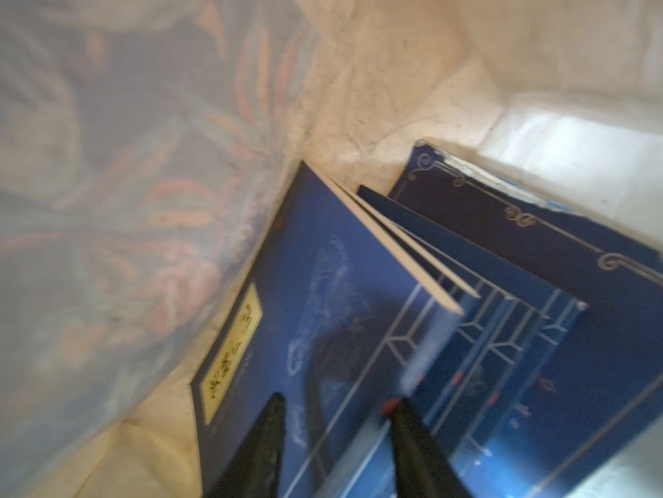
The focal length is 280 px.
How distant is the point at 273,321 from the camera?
156mm

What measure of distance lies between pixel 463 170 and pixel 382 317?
4.41 inches

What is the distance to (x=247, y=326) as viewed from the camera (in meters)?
0.175

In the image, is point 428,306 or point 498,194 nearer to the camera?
point 428,306

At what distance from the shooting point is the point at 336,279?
126 mm

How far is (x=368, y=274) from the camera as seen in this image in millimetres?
112

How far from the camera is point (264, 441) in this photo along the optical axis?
72mm

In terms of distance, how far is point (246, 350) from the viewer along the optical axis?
166 mm

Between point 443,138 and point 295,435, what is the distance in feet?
0.591

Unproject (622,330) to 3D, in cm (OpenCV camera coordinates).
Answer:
(11.6, 3.0, 10.8)

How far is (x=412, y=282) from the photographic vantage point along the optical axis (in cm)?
9.4

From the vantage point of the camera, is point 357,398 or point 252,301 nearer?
point 357,398

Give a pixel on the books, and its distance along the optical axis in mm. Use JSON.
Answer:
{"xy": [332, 302], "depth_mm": 123}

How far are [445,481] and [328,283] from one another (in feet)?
0.266

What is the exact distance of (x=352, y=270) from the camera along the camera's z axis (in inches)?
4.72

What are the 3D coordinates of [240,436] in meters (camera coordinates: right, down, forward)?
(-0.047, 0.090, 0.145)

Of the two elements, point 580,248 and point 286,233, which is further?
point 286,233

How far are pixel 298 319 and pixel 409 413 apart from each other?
0.234 ft
